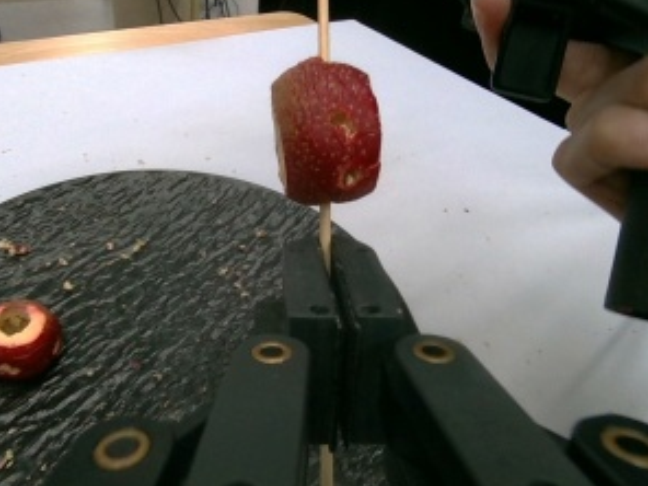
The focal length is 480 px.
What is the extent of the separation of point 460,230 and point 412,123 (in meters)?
0.13

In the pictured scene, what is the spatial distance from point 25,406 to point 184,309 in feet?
0.23

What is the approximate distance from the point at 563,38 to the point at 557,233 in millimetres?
200

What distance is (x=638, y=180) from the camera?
12.4 cm

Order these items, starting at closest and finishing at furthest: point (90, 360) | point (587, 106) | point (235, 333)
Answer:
point (587, 106), point (90, 360), point (235, 333)

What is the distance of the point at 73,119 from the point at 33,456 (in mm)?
236

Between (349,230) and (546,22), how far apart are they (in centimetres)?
15.6

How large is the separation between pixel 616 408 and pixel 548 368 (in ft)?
0.10

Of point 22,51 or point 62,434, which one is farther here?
point 22,51

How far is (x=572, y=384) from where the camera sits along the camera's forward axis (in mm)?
229

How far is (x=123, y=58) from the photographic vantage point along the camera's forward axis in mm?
388

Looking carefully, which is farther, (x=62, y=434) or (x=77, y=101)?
(x=77, y=101)

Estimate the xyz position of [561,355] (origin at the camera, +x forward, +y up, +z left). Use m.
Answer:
(0.241, -0.055, -0.114)

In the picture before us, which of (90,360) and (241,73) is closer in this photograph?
(90,360)

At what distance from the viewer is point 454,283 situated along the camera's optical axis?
0.26m

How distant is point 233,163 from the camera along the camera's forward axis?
1.007ft

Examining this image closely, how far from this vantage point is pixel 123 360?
17.8 centimetres

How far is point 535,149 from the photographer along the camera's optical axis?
0.40m

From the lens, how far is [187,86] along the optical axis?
0.37m

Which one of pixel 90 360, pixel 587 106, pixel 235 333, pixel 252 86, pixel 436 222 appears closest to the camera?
pixel 587 106

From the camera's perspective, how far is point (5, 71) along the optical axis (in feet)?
1.10

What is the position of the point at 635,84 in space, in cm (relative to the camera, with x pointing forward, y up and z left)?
(12.1, 3.8, -7.4)

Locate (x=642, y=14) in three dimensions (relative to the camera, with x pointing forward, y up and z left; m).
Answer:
(0.129, 0.058, -0.080)
